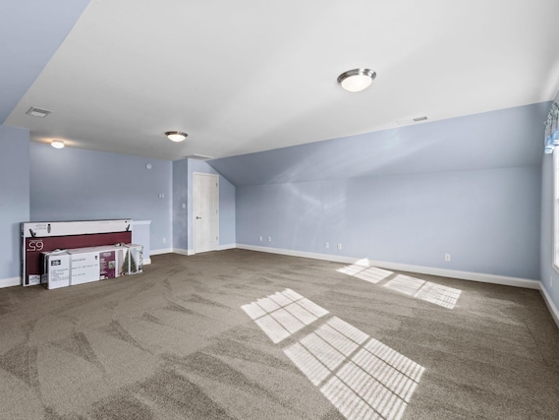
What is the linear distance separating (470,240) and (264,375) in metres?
4.50

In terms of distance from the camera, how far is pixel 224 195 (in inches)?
328

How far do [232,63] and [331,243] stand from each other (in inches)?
193

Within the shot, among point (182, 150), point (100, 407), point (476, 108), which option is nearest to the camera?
point (100, 407)

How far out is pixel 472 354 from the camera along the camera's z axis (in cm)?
248

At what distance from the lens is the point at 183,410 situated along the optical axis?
1.72m

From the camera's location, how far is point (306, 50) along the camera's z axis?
2343 millimetres

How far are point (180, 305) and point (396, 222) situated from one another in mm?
4301

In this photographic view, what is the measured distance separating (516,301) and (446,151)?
7.82ft

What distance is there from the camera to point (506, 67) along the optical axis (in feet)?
8.68

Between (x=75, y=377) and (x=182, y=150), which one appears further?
(x=182, y=150)

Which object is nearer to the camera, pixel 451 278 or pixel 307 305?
pixel 307 305

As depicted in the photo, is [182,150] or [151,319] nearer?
[151,319]

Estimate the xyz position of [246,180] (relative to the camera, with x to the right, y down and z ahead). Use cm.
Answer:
(-95, -83, 796)

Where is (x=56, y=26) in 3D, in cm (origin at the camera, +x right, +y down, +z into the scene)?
(-152, -125, 190)

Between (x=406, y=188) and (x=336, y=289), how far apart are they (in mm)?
2636

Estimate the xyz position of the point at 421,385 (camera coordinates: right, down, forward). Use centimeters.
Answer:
(101, 124, 203)

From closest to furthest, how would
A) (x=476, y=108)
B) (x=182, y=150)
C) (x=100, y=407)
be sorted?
(x=100, y=407)
(x=476, y=108)
(x=182, y=150)

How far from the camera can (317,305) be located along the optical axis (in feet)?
12.0

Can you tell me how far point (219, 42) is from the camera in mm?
2210

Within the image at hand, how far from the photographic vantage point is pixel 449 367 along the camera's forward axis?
7.44 feet

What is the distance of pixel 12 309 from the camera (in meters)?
3.38

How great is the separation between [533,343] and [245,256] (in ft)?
18.1
